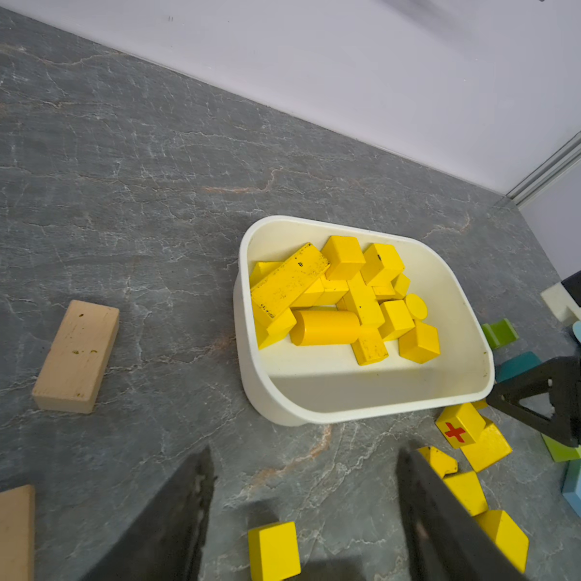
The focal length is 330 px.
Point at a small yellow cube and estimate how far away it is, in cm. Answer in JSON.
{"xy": [274, 550], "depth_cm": 19.7}
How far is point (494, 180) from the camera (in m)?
0.75
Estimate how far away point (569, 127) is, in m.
0.68
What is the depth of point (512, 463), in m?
0.35
